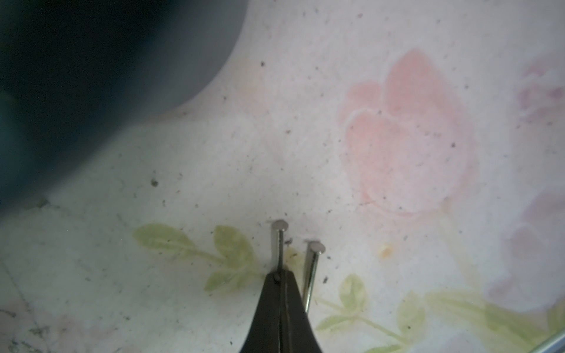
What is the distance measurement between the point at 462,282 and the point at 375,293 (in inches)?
1.93

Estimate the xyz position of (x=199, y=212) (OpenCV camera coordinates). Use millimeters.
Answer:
(-34, 16, 84)

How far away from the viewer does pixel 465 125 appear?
8.3 cm

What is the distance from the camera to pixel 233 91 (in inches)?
2.84

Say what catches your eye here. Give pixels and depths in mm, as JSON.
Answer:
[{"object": "thin grey nail", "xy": [280, 244], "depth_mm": 91}]

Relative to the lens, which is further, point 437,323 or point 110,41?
point 437,323

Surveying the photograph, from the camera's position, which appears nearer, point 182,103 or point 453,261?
point 182,103

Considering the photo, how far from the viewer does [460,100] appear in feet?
0.262

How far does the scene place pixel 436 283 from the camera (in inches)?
4.17

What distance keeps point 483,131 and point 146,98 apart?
13.5 cm

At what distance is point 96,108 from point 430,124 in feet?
0.418

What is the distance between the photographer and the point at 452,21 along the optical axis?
72 mm

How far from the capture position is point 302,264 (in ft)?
0.313

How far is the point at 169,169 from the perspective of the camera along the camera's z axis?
7.8 cm

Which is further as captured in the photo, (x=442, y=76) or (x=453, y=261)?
(x=453, y=261)

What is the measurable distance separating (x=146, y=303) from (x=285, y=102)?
10.8cm

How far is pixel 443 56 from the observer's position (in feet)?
0.245

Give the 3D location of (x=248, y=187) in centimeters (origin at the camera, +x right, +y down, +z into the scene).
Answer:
(-1.3, 0.6, 8.3)
